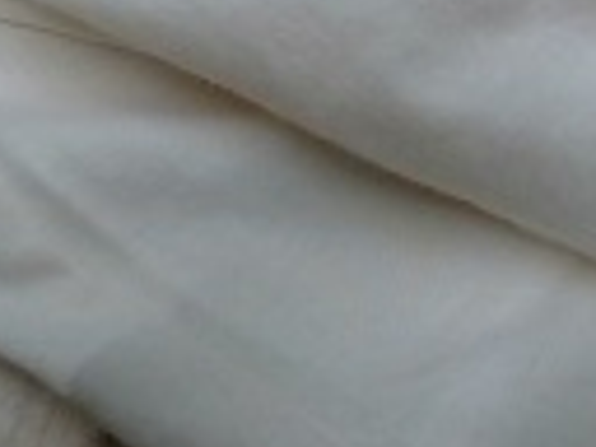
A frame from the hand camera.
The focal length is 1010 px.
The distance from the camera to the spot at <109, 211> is 0.136 m.
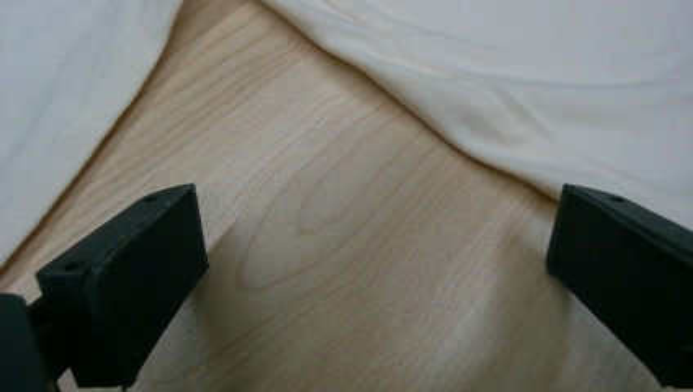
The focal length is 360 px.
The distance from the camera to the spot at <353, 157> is 0.108 m.
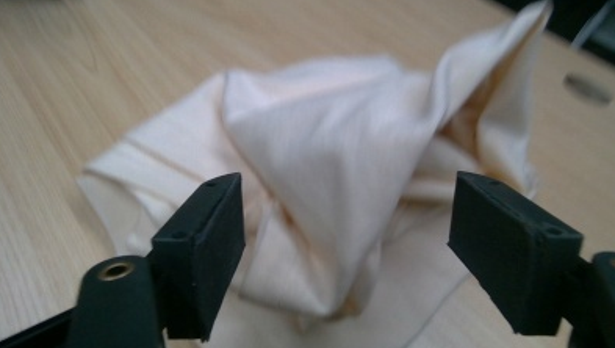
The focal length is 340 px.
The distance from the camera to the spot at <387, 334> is 0.156 m.
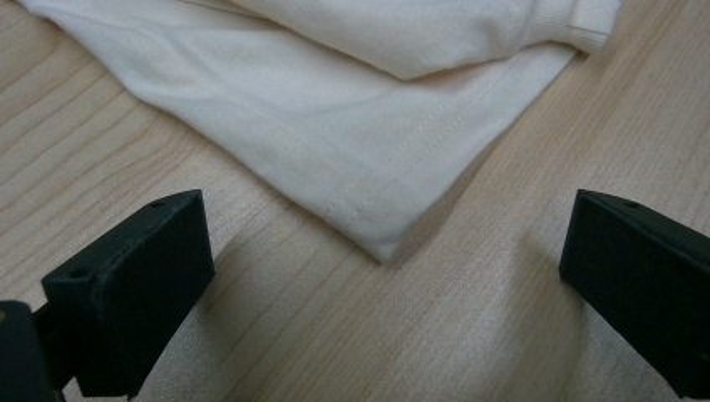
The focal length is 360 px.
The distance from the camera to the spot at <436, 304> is 0.092 m.
